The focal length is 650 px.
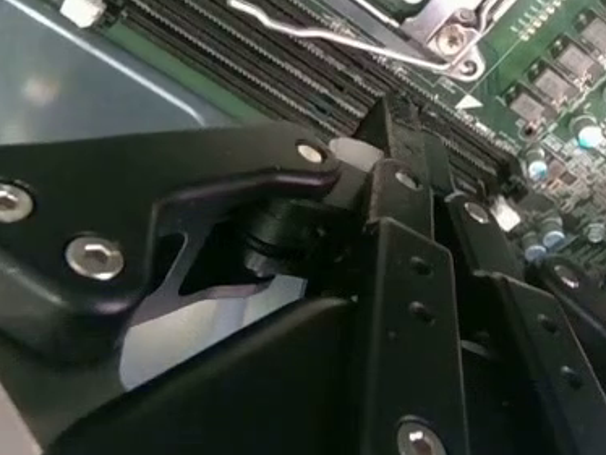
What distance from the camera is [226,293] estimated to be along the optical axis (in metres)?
0.108

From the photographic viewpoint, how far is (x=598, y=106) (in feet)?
0.657

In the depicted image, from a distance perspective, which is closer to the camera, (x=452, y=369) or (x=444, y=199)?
(x=452, y=369)

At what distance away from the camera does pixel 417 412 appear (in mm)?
68

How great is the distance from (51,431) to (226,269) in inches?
1.78

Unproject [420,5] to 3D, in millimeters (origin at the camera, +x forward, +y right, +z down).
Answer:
(182, 34, -65)

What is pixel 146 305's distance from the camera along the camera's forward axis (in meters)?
0.094

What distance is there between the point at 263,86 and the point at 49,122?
0.232ft

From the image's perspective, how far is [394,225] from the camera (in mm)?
99

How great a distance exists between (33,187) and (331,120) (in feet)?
0.479

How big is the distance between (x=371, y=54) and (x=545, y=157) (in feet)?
0.233

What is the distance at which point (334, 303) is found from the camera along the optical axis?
8.8 cm

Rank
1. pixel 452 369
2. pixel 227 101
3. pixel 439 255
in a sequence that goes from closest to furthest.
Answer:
pixel 452 369 → pixel 439 255 → pixel 227 101

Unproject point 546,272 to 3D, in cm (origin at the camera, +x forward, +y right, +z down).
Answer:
(11.4, 4.4, 0.8)

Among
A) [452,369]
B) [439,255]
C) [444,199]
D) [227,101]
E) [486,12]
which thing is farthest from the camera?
[227,101]

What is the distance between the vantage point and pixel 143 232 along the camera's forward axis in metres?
0.079

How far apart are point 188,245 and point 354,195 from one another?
3.3 centimetres

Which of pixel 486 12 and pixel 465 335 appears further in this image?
pixel 486 12

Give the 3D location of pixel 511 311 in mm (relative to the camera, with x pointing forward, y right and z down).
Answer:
(92, 30, 12)

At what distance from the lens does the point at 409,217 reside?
107mm

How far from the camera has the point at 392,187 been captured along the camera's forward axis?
0.375 feet

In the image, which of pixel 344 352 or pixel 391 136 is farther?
pixel 391 136

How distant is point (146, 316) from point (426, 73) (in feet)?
0.451
